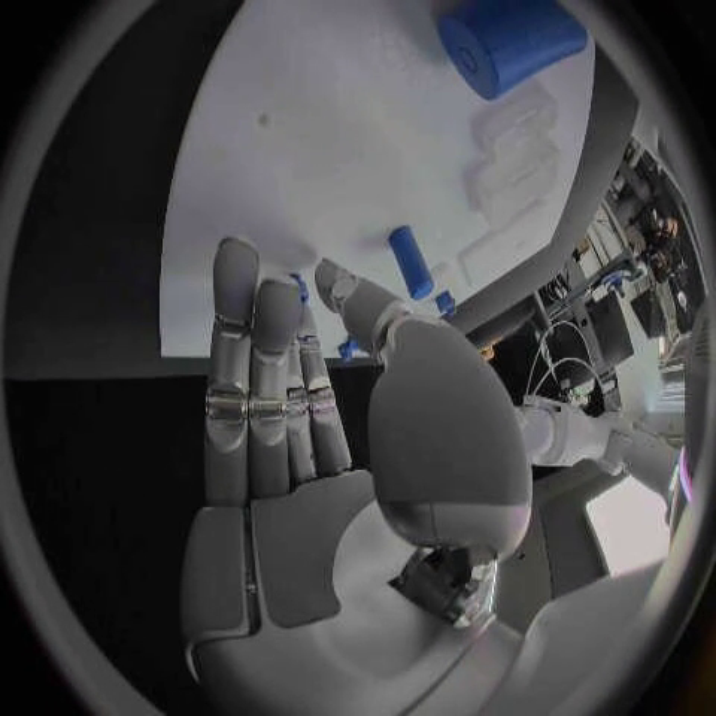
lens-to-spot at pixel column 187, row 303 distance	4.3 in
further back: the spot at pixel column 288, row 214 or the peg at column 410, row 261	the peg at column 410, row 261
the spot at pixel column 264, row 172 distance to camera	2.6 in
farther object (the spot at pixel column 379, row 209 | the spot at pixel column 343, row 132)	the spot at pixel column 379, row 209
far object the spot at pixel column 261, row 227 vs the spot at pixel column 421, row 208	the spot at pixel column 421, row 208
